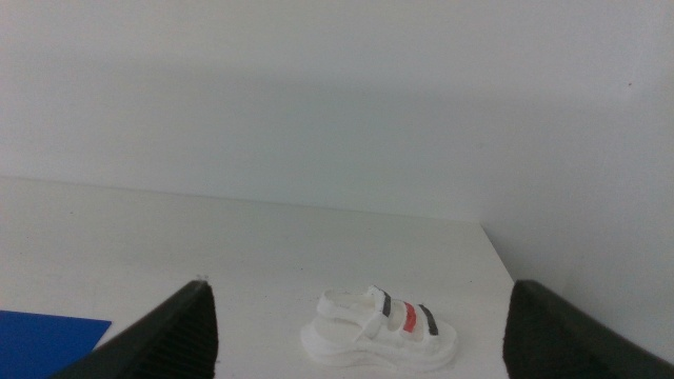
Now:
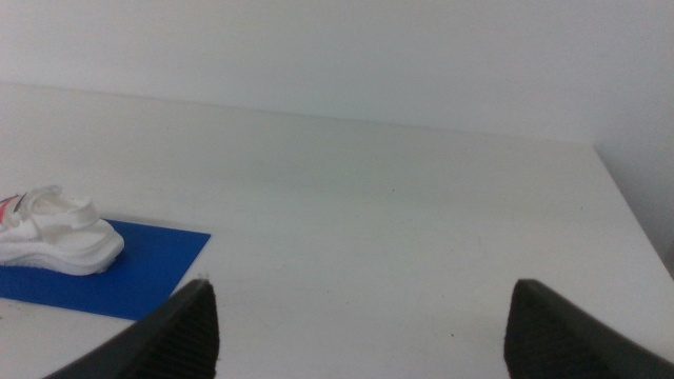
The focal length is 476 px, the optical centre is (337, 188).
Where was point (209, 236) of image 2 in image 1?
[110, 323]
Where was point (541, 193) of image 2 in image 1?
[435, 268]
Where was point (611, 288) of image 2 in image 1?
[494, 356]
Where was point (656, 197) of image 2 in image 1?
[536, 269]
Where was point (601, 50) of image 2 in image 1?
[479, 142]
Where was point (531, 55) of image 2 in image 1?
[421, 145]
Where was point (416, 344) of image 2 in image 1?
out of view
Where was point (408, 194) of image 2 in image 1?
[314, 272]
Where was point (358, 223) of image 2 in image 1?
[266, 303]
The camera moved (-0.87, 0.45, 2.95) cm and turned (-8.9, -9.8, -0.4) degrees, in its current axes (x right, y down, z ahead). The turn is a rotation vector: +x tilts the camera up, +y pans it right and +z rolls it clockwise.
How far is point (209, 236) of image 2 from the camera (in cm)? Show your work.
In image 1: (110, 323)
Lens distortion: small
Without the rotation = (110, 323) rotated by (8.9, 9.8, 0.4) degrees = (208, 239)
Parallax in y = 239 − 236 = 3 px, too small to triangulate
Estimated depth ≈ 41.3 cm
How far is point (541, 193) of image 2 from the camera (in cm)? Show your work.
In image 1: (435, 268)
Lens distortion: small
Without the rotation = (435, 268) rotated by (8.9, 9.8, 0.4) degrees = (522, 196)
Parallax in x = 522 − 541 = -19 px
Pixels from centre = 522 − 337 = 185 px
Depth = (focal length × move right − pixels from centre × move ahead) / parallax = (476 × (-0.87) − 185 × 2.95) / (-19) = (-414.12 − 545.75) / (-19) = -959.87 / (-19) = 50.5 cm
